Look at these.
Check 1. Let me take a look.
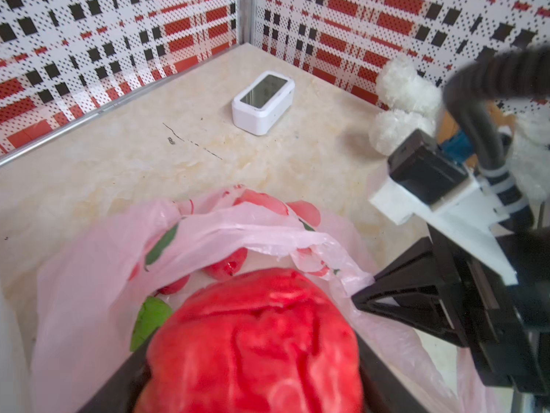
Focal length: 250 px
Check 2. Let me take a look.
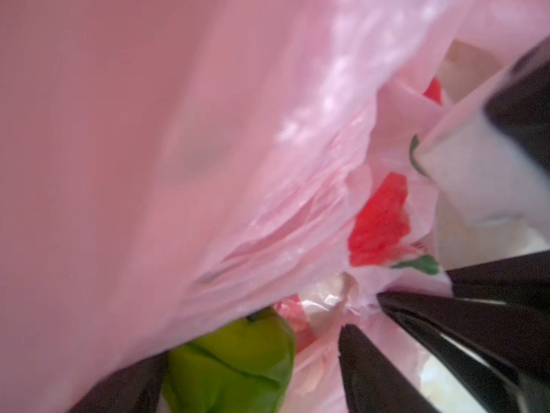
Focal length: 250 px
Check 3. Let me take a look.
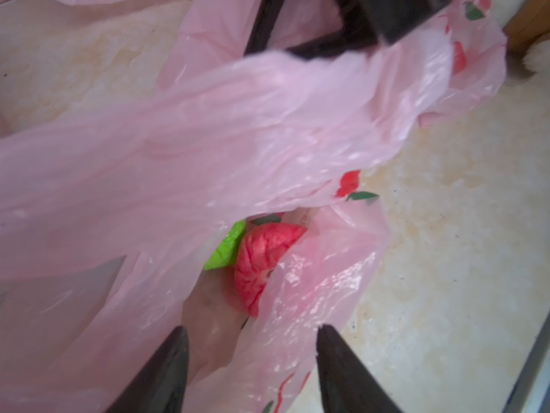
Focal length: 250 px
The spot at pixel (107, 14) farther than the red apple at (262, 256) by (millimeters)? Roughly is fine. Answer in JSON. {"value_mm": 160}
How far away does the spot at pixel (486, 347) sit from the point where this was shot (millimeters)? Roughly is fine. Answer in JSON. {"value_mm": 229}
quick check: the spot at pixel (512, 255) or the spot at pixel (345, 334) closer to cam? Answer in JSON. {"value": "spot at pixel (345, 334)"}
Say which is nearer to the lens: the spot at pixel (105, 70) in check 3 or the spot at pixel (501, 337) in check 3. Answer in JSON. {"value": "spot at pixel (501, 337) in check 3"}
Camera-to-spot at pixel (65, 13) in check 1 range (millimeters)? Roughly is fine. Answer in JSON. {"value_mm": 362}
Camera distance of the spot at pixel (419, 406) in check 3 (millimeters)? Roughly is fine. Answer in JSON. {"value_mm": 205}
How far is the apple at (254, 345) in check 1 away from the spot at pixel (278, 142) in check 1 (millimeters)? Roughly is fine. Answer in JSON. {"value_mm": 424}
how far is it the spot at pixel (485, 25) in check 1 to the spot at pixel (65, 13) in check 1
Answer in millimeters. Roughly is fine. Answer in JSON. {"value_mm": 691}
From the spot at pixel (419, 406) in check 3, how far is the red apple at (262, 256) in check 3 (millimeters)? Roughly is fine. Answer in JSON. {"value_mm": 167}
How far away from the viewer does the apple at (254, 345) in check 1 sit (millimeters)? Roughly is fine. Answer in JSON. {"value_mm": 66}
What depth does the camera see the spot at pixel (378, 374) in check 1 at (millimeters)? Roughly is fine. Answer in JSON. {"value_mm": 73}
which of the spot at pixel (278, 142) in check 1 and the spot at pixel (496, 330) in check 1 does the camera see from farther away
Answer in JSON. {"value": "spot at pixel (278, 142) in check 1"}
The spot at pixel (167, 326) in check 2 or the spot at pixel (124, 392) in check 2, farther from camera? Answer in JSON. {"value": "spot at pixel (167, 326) in check 2"}
